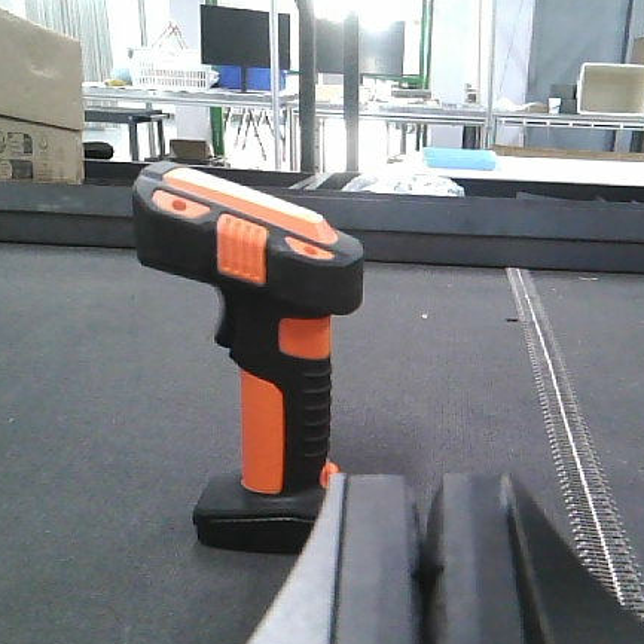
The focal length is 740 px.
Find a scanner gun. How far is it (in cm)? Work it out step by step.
Position in the image: (268, 356)
Edges: (247, 188), (247, 549)
Apparent size = 549 - 188 = 361 px
Physical size ≈ 17.8 cm
Depth = focal length · physical size / apparent size = 740 · 17.8 / 361 = 36.5 cm
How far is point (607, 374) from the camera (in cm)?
61.3
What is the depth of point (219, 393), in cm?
54.7
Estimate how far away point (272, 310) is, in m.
0.335
